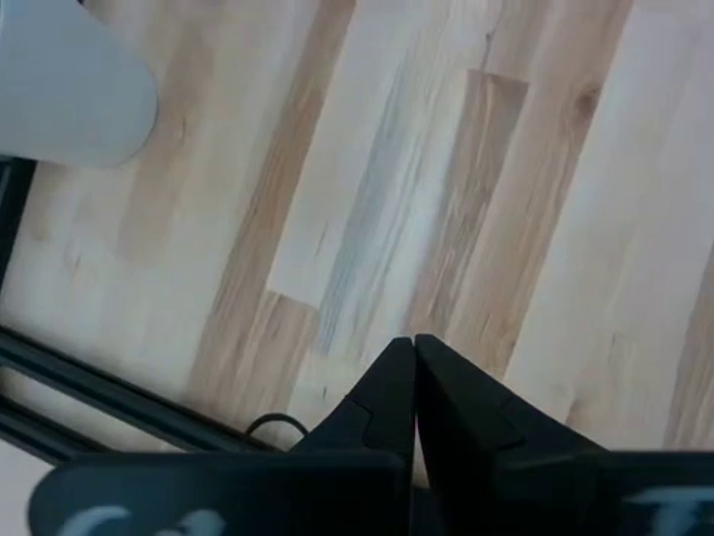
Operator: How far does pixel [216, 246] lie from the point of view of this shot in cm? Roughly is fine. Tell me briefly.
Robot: The depth is 36 centimetres.
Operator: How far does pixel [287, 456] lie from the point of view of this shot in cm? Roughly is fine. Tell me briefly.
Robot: The depth is 4 centimetres.
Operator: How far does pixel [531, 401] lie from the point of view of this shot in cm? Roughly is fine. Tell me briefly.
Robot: The depth is 30 centimetres.
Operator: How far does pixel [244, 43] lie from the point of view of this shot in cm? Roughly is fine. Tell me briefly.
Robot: The depth is 36 centimetres.
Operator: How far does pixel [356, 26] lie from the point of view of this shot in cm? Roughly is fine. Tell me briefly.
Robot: The depth is 34 centimetres.
